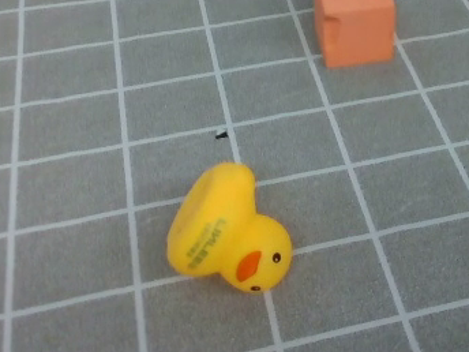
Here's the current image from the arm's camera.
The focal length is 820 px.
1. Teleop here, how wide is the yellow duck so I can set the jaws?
Close to 46 millimeters.
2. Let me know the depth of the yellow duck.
I'd estimate 308 millimeters.
